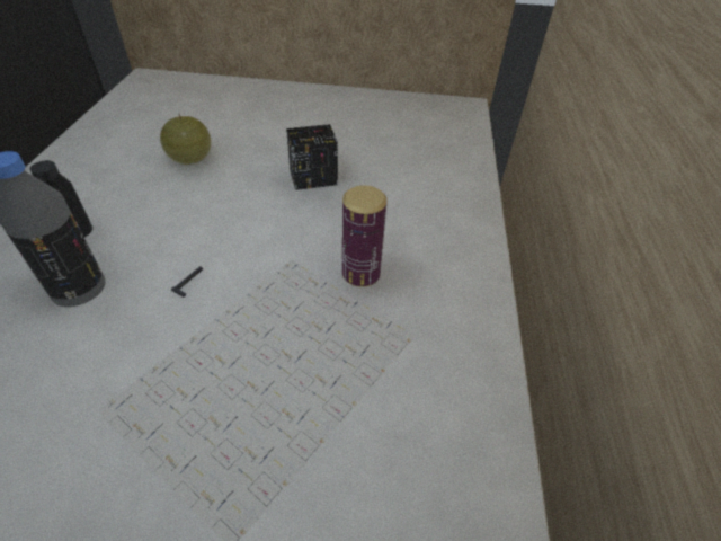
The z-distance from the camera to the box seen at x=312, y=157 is 74.2 cm.
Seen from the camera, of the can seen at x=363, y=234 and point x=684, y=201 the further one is the can seen at x=363, y=234.
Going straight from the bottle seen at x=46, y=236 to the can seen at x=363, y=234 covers 35.2 cm.
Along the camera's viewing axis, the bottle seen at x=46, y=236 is 51.7 cm out.
